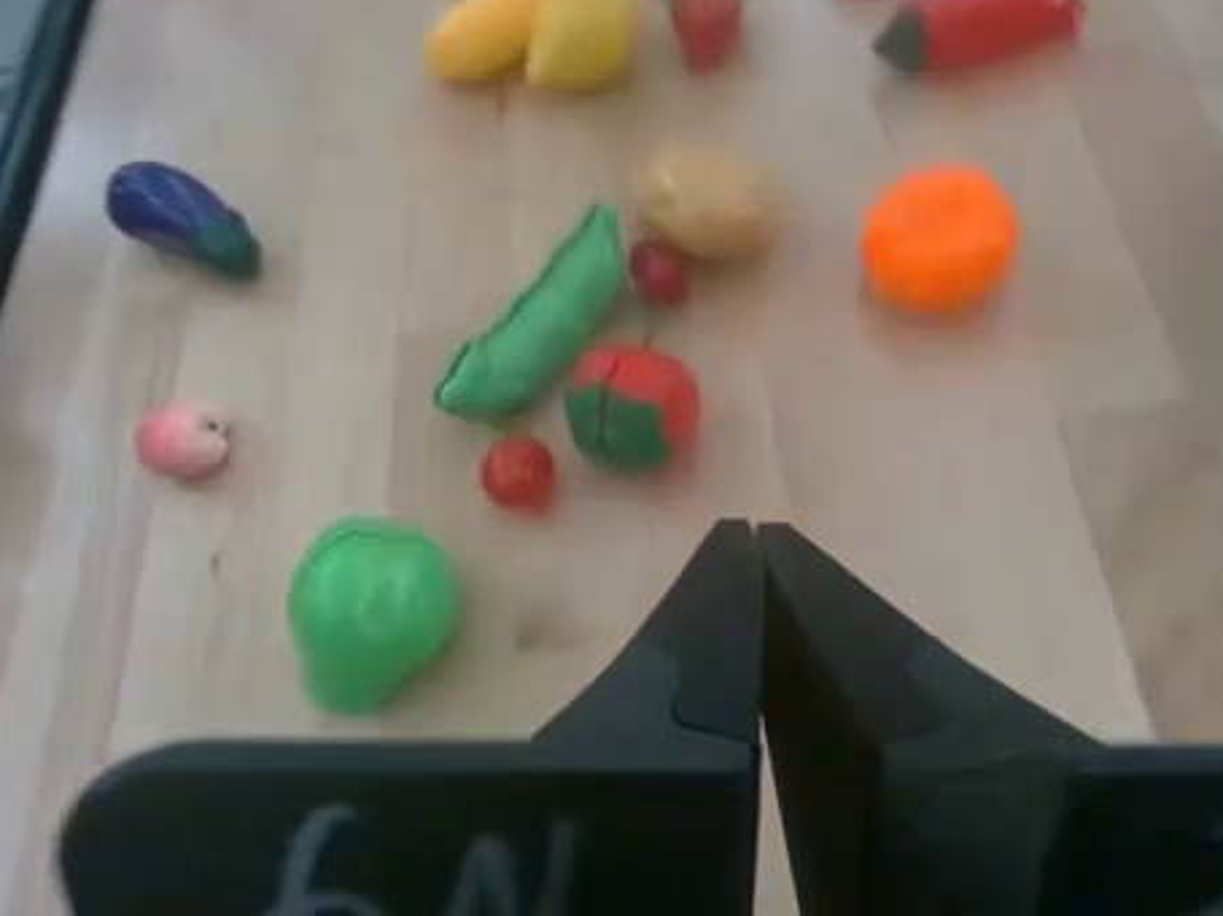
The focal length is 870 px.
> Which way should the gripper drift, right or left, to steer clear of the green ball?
Right.
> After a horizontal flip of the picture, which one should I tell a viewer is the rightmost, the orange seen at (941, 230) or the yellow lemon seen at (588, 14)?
The yellow lemon.
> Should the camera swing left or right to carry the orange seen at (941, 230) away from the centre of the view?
Left.
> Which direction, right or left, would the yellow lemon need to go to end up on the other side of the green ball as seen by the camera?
Left.
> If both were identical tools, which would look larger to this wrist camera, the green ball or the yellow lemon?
The green ball.
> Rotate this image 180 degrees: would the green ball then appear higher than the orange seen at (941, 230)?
Yes.
